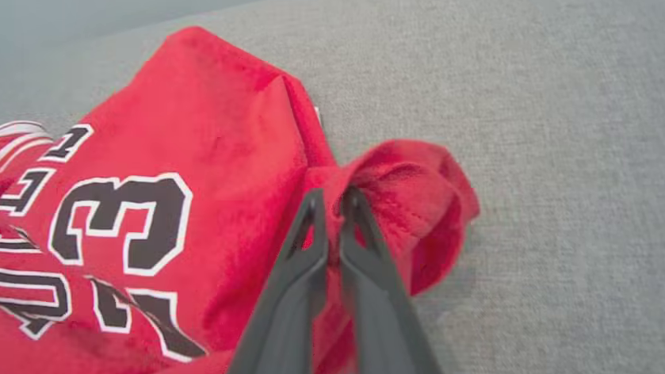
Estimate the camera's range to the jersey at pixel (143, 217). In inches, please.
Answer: 6.4 inches.
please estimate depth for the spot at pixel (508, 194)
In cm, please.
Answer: 18.4 centimeters.
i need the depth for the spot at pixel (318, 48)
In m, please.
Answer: 0.271 meters.
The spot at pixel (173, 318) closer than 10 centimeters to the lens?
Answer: No.
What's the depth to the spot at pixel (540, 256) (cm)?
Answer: 16.9 centimeters.
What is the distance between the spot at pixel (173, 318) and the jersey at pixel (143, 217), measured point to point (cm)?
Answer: 4.4 centimeters.
